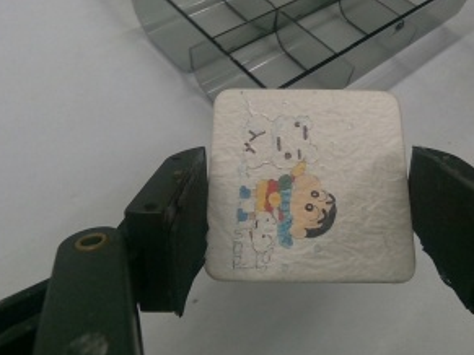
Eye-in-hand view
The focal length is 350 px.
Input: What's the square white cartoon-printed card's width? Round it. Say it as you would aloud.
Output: five centimetres
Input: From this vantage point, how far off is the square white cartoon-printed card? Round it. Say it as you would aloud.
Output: nine centimetres
